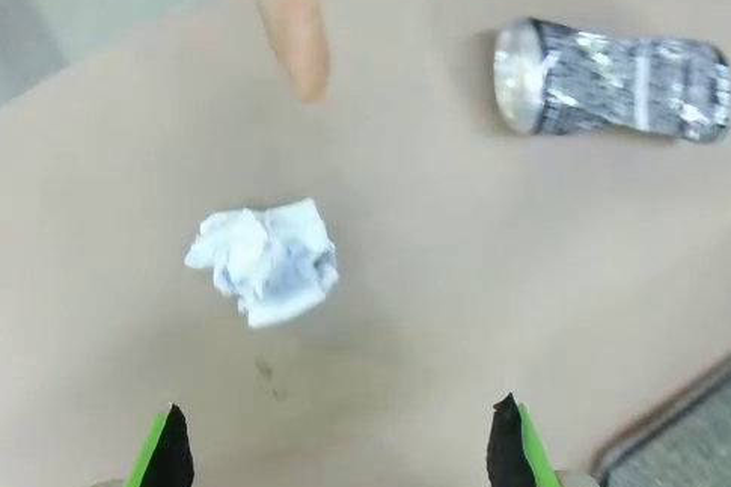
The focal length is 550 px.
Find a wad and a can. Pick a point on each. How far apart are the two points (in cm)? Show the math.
Wad: pixel (264, 263), depth ≈ 22.3 cm
Can: pixel (612, 80), depth ≈ 18.6 cm
Difference in the image plane ≈ 15.8 cm
Depth difference = 22.3 - 18.6 = 3.7 cm
Straight-line distance = sqrt(difference in the image plane^2 + depth difference^2) = sqrt(15.8^2 + 3.7^2) = 16.2 cm
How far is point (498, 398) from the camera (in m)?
0.25
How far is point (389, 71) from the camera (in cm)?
23.4
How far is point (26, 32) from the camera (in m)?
1.09
